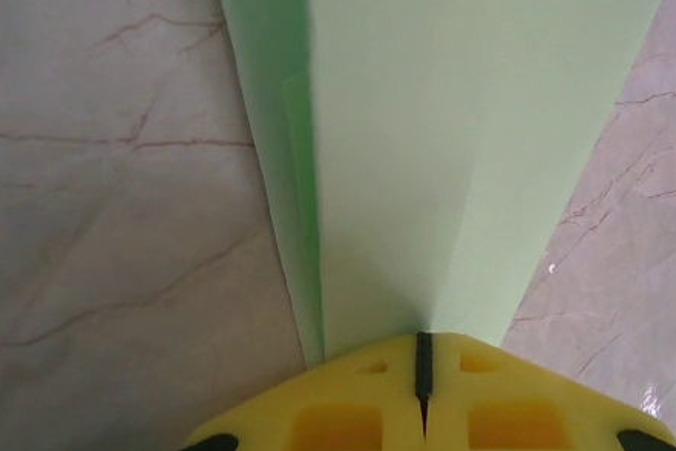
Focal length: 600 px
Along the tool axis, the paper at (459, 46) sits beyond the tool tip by 18mm.
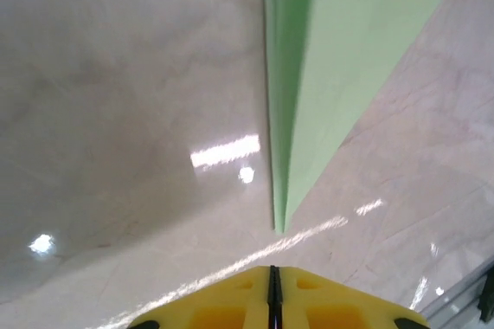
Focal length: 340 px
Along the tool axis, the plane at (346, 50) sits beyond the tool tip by 47mm.
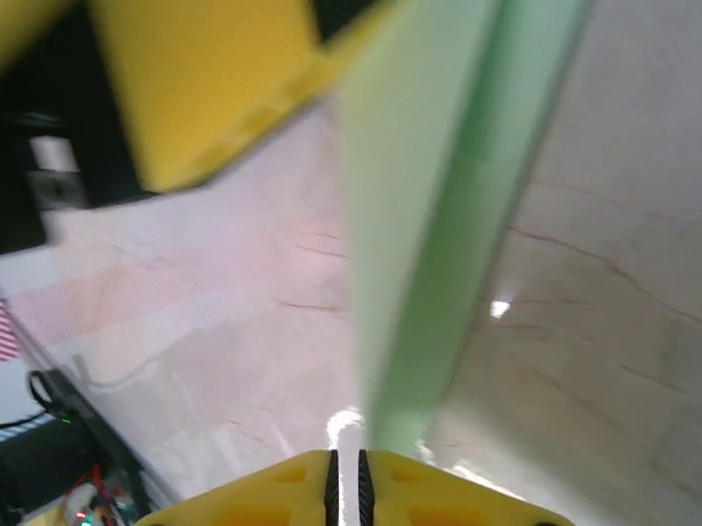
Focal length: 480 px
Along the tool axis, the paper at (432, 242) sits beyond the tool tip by 21mm.
